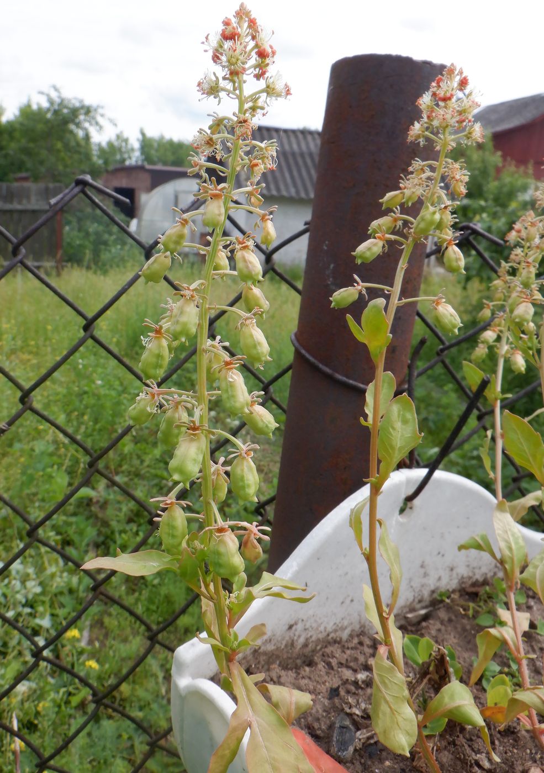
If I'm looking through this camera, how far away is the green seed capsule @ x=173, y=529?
I'd estimate 25.2 cm.
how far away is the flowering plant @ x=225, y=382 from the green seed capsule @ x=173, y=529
Looks like 4.6 cm.
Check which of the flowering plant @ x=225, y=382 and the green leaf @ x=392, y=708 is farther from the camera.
The green leaf lies farther out.
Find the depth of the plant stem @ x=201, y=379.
I'd estimate 25.3 cm.
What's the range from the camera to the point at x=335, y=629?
Roughly 37.5 cm.
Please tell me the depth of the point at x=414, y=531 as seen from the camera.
The depth is 38.7 cm.
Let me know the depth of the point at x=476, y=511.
Maybe 40.5 cm.
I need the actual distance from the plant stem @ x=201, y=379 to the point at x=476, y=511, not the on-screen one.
Looks like 19.9 cm.
